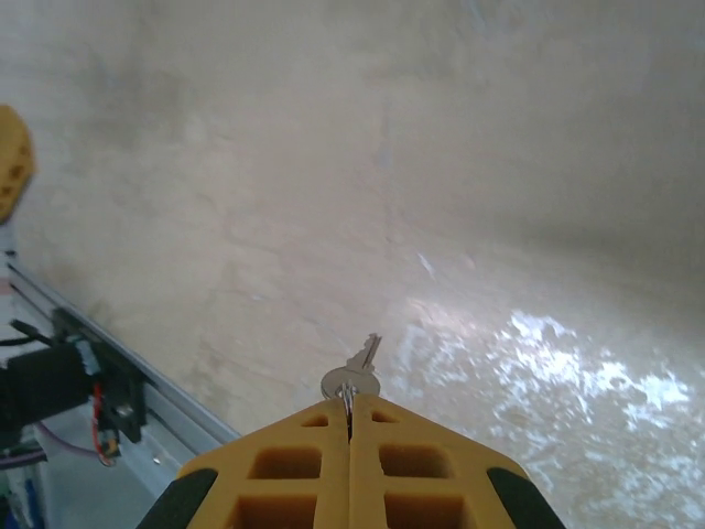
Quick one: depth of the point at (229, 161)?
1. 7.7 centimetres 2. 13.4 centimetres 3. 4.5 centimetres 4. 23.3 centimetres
4.
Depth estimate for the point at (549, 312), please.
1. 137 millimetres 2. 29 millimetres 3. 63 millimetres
1.
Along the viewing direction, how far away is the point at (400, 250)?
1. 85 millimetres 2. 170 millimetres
2.
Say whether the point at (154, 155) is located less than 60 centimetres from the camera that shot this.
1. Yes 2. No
1.
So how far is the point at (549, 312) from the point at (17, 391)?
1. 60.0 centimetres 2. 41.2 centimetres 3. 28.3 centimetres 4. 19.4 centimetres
2.
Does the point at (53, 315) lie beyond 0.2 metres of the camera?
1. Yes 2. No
1.
